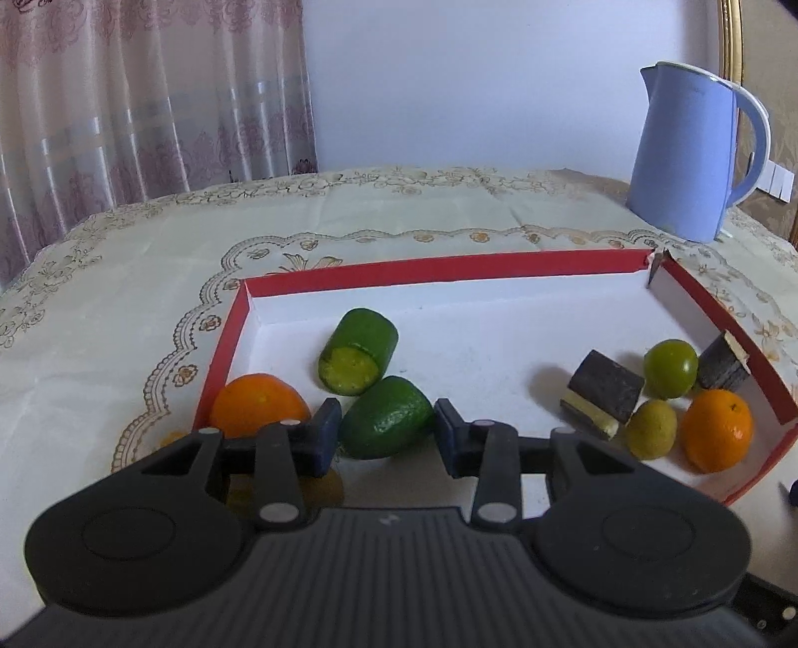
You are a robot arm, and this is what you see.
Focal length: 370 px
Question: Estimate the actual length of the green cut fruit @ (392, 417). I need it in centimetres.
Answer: I make the green cut fruit @ (392, 417) about 3.9 cm.

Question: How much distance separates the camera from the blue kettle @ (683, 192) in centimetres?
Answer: 34.2 cm, roughly.

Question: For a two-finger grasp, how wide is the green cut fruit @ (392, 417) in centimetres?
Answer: Somewhere near 2.7 cm.

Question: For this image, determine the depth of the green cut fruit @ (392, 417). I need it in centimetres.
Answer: It's roughly 13.9 cm from the lens.

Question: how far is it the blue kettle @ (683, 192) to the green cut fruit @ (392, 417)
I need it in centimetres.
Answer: I get 46.4 cm.

